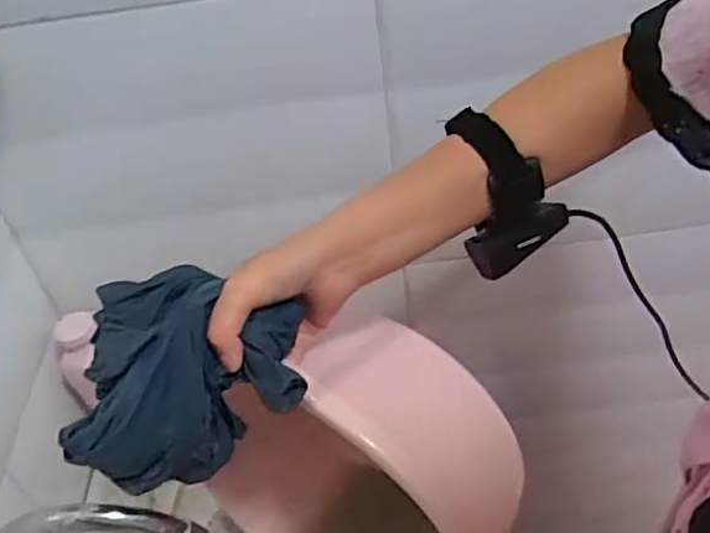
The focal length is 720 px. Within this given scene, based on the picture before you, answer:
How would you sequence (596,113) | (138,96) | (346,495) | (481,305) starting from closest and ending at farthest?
1. (596,113)
2. (138,96)
3. (346,495)
4. (481,305)

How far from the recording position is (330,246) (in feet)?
1.521

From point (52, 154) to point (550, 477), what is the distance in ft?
2.912

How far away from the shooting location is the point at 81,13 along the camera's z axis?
58.4cm

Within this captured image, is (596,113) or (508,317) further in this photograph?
(508,317)

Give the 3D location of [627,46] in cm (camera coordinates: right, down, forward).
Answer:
(16.5, -13.3, 43.2)

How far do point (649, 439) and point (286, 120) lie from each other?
762mm

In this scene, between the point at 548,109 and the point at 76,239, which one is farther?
the point at 76,239

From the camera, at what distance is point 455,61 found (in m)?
0.639

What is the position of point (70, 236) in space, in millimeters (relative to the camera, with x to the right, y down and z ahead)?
(-283, -30, 730)

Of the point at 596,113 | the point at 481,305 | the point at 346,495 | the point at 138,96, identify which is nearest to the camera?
the point at 596,113

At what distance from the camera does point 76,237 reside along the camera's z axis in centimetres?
73.2

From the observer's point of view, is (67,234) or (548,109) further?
(67,234)

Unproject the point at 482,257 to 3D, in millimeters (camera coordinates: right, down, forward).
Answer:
(91, -7, 511)

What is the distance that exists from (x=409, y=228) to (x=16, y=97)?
0.384 metres

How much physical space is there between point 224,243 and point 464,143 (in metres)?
0.379

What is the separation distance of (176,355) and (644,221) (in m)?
0.538

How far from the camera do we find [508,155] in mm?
453

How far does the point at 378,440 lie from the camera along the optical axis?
479 millimetres

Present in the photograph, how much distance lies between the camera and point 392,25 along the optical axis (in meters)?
0.608

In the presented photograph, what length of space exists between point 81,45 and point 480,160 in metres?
0.361

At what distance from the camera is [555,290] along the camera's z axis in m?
0.820

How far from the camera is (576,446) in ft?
3.577
